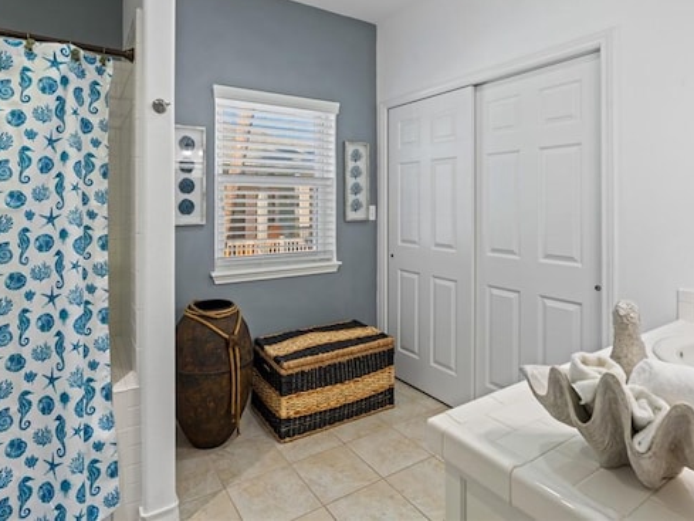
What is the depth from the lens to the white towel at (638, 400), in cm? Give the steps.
Opposite edges: (561, 365), (652, 439)
Actual size across the view: about 17.2 cm
Size in the image = sqrt((652 - 561)^2 + (439 - 365)^2) = 117 px
Focal length: about 410 px
Distance from the camera = focal length * actual size / size in the image = 410 * 17.2 / 117 = 60.3 cm
